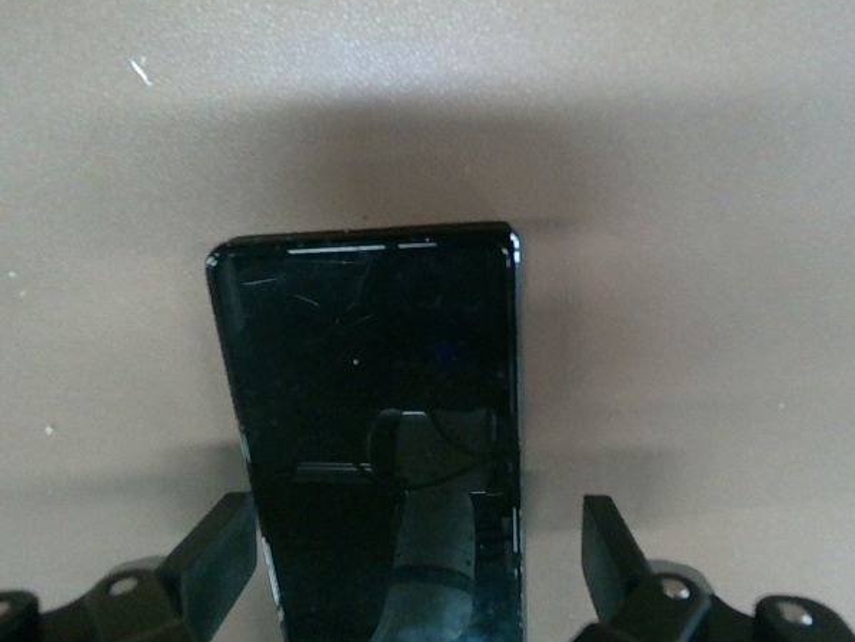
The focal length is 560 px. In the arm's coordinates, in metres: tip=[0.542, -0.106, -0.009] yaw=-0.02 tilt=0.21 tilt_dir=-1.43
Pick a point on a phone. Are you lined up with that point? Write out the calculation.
Phone: pixel (368, 432)
Where the gripper would land: (424, 506)
Error right in the image ≈ -0.013 m
Error up in the image ≈ 0.036 m
Image right, in the arm's axes = (cos(yaw), sin(yaw)) = (cos(-0.02), sin(-0.02)) = (1.000, -0.020)
Image up, in the arm's axes = (-sin(yaw), cos(yaw)) = (0.020, 1.000)
Move = error right * image right + error up * image up = -0.013 * (1.000, -0.020) + 0.036 * (0.020, 1.000) = (-0.012, 0.036) m
New position = tip + move = (0.542, -0.106) + (-0.012, 0.036) = (0.530, -0.070) m
Distance to move = sqrt((-0.012)^2 + 0.036^2) = 0.038 m
Lined up (within 0.02 m)? 0.038 >= 0.02, so no
